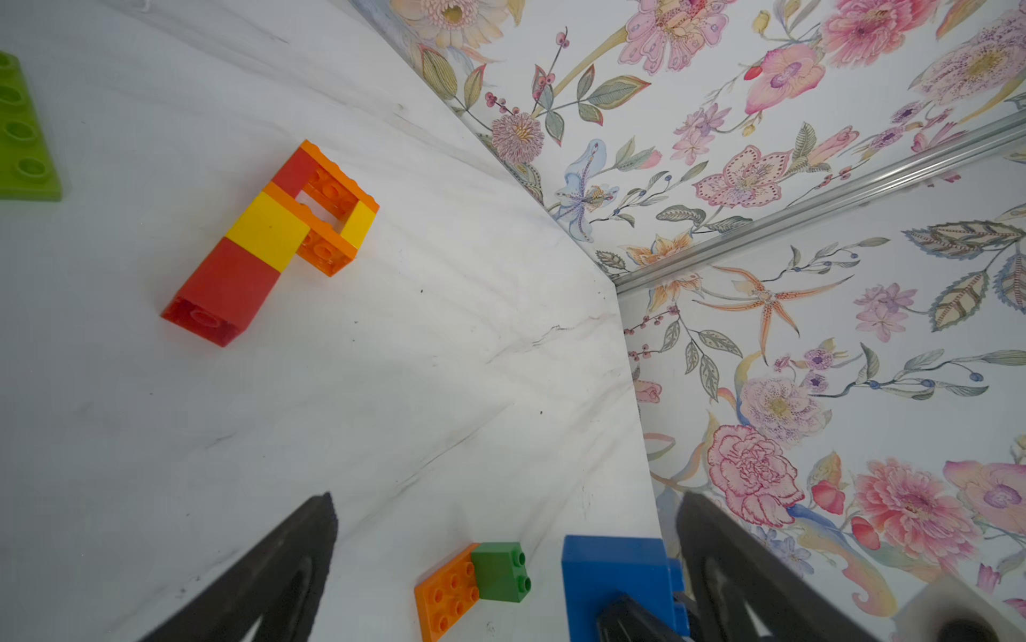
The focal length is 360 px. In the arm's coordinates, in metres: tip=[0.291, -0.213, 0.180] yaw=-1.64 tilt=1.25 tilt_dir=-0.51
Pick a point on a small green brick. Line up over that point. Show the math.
Small green brick: at (504, 582)
Going straight down, the gripper lands at: (244, 534)
Gap right in the image ≈ 0.161 m
Gap up in the image ≈ -0.024 m
Image right, in the arm's axes = (cos(yaw), sin(yaw)) = (cos(-1.64), sin(-1.64)) = (-0.069, -0.998)
Image up, in the arm's axes = (-sin(yaw), cos(yaw)) = (0.998, -0.069)
Move = gap right × image right + gap up × image up = 0.161 × (-0.069, -0.998) + (-0.024) × (0.998, -0.069) = (-0.035, -0.159) m
Goal = tip + move = (0.291, -0.213) + (-0.035, -0.159) = (0.256, -0.372) m
Length of the move = √((-0.035)² + (-0.159)²) = 0.163 m
Lined up already (within 0.02 m)? 0.163 ≥ 0.02, so no
